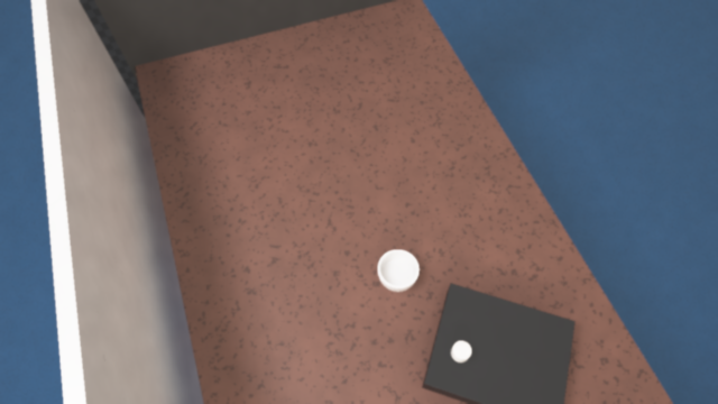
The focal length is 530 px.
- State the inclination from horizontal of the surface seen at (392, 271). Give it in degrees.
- 0°
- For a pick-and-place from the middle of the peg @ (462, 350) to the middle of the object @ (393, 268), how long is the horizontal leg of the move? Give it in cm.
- 17cm
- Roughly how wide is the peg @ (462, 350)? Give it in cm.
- 3cm
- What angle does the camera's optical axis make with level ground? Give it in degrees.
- 60°
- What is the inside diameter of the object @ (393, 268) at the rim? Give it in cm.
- 6cm
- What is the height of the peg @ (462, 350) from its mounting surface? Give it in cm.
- 2cm
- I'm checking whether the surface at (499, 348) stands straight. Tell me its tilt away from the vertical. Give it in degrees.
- 90°
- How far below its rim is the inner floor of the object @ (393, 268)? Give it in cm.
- 3cm
